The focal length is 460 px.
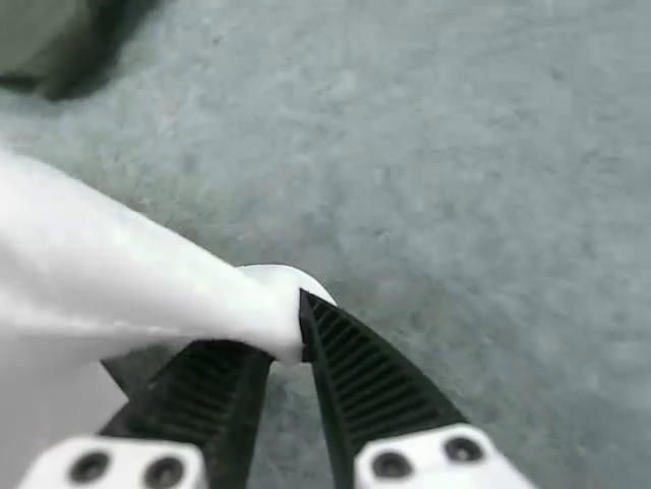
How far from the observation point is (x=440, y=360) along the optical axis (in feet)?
0.696

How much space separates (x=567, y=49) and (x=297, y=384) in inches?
9.11

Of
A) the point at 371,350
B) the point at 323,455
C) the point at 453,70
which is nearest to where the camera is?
the point at 371,350

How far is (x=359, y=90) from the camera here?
253 millimetres

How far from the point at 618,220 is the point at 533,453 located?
121 mm

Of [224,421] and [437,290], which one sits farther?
[437,290]

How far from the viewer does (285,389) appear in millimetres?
209

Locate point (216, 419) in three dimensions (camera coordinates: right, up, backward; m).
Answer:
(-0.019, -0.034, -0.087)

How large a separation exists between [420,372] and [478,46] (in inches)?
8.70

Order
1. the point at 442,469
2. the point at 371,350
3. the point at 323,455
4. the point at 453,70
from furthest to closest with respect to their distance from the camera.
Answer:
1. the point at 453,70
2. the point at 323,455
3. the point at 371,350
4. the point at 442,469

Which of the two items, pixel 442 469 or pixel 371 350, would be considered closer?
pixel 442 469

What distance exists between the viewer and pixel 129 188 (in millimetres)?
237

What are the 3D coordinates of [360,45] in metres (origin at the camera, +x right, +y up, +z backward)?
(0.023, 0.109, -0.261)

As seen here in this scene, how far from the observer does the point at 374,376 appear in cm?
9.8

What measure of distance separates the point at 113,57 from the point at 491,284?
9.28 inches

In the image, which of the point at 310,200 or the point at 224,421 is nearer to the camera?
the point at 224,421

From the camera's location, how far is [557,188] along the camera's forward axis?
0.774ft

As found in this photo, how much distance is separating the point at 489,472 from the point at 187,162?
207mm

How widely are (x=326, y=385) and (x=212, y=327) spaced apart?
30 mm

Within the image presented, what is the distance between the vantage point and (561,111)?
0.248 metres

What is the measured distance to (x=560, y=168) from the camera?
0.784 ft

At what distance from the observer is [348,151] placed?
24.2 cm

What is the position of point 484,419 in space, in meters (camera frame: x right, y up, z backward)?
(0.073, -0.080, -0.205)
